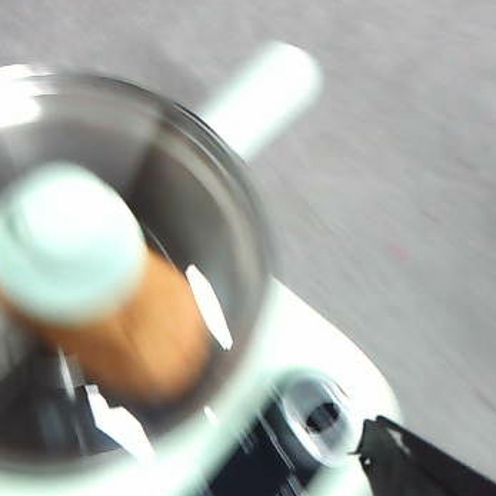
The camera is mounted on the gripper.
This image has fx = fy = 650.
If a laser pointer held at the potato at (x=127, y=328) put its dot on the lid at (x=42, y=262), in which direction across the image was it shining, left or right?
Left
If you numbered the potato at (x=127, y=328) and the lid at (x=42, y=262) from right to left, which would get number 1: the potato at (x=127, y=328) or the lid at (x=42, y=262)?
The potato
